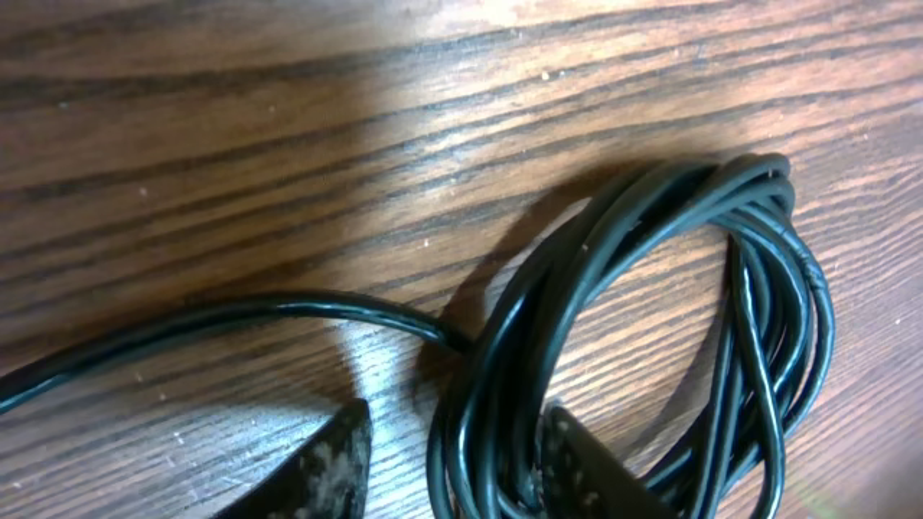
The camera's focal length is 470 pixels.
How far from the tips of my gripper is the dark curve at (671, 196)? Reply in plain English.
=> Straight-line range from the fingertips to the dark curve at (671, 196): 64 millimetres.
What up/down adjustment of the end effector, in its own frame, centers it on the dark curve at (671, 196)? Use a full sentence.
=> In gripper coordinates, the vertical correction needed to align with the dark curve at (671, 196) is 42 millimetres up.
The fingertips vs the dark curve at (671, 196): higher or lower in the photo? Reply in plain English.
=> In the photo, the fingertips appear lower than the dark curve at (671, 196).
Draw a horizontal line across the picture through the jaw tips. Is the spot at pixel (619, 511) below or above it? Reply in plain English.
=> The spot at pixel (619, 511) appears below the jaw tips in the picture.
